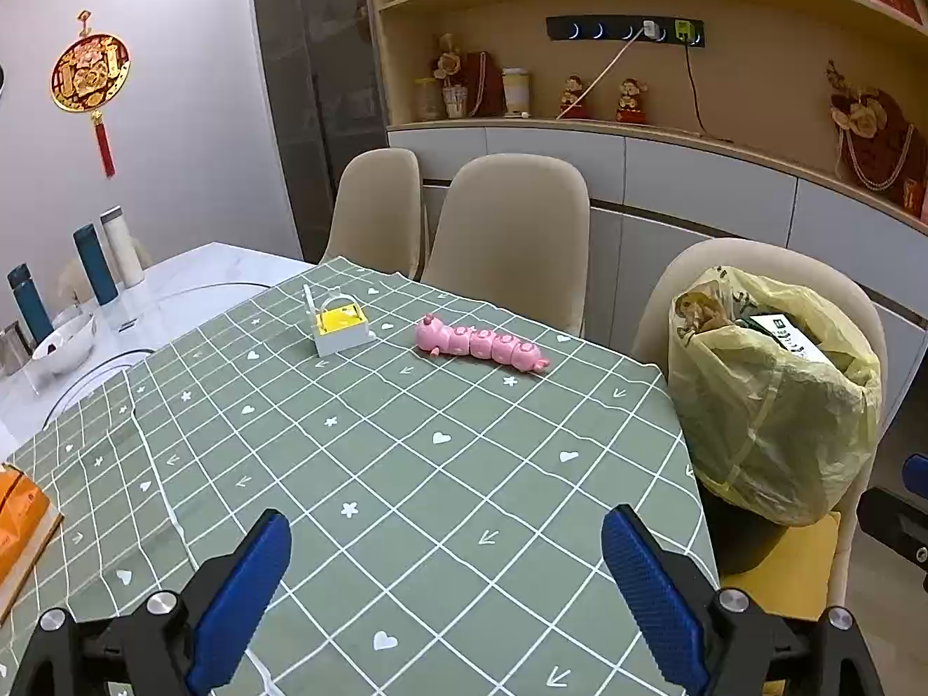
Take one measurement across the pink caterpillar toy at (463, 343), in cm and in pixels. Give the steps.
Actual size ≈ 14.3 cm
Endpoints: (415, 331), (548, 364)
Size in the image = sqrt((548 - 415)^2 + (364 - 331)^2) = 137 px
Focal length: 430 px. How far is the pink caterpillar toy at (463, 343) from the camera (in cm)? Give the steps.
Distance from the camera = focal length * actual size / size in the image = 430 * 14.3 / 137 = 44.9 cm
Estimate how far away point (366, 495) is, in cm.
32.8
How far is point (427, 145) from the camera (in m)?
1.203
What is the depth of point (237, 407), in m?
0.429
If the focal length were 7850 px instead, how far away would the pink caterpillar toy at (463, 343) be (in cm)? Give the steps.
Distance from the camera = focal length * actual size / size in the image = 7850 * 14.3 / 137 = 819.4 cm
